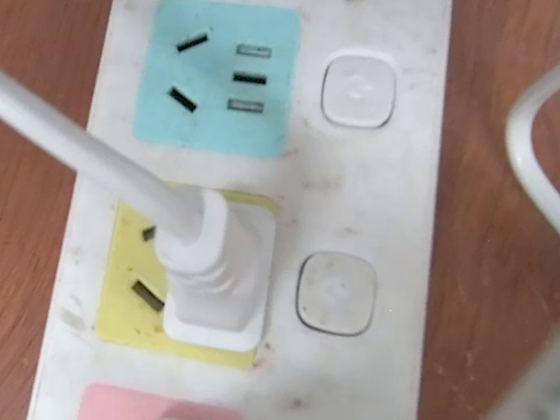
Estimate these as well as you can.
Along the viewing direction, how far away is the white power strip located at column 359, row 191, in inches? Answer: 4.6
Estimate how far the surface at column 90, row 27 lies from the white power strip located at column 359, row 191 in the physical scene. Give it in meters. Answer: 0.094
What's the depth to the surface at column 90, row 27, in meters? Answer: 0.156
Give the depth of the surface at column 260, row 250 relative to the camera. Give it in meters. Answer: 0.110
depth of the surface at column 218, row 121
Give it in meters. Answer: 0.118
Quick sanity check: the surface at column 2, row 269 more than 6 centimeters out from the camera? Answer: Yep
